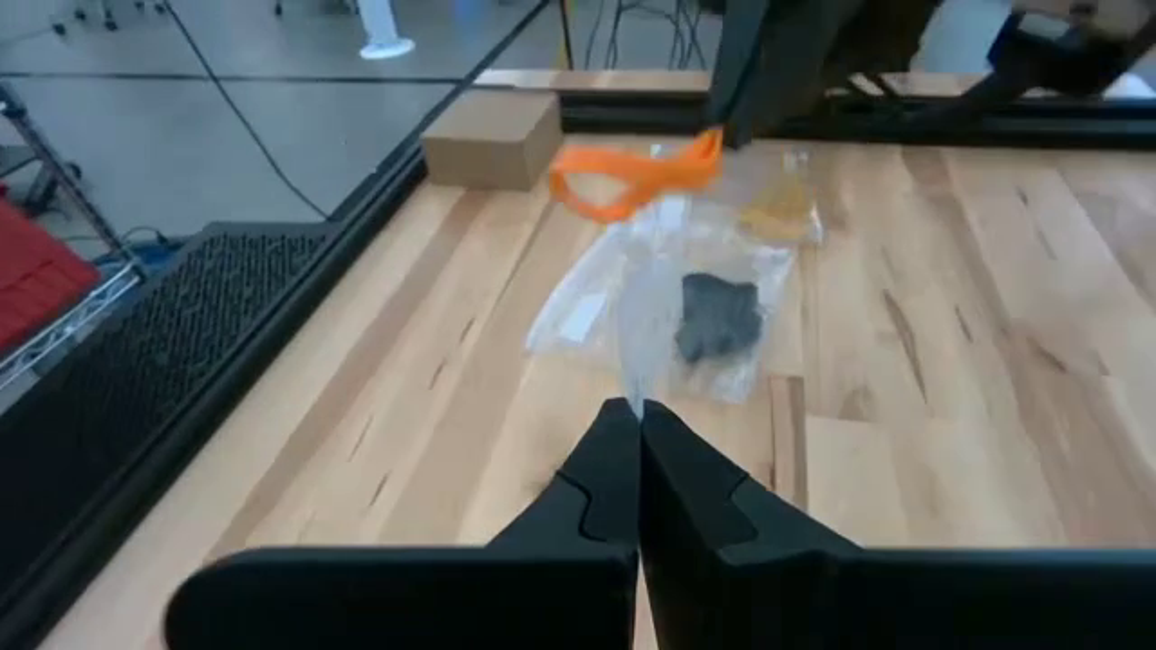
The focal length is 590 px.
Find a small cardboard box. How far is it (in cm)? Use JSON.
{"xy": [492, 141], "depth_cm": 53.3}
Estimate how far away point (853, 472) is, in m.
0.316
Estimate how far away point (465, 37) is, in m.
3.361
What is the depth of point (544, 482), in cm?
32.6
